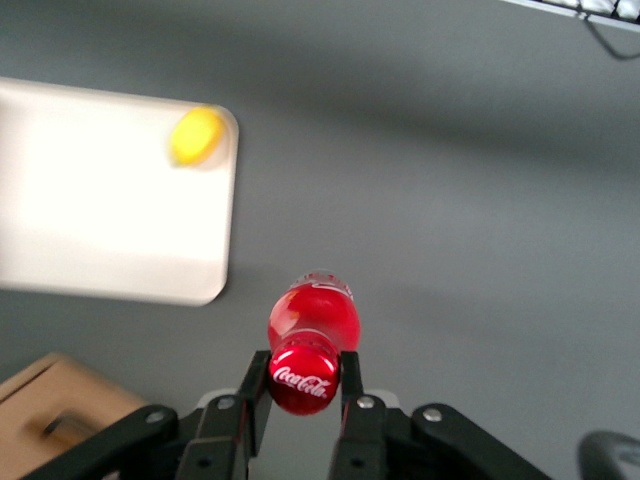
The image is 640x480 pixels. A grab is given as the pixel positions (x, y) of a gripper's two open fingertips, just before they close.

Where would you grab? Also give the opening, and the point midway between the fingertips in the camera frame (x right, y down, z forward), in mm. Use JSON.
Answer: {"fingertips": [[176, 120], [221, 156]], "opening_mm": 72, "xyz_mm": [-163, -133, 501]}

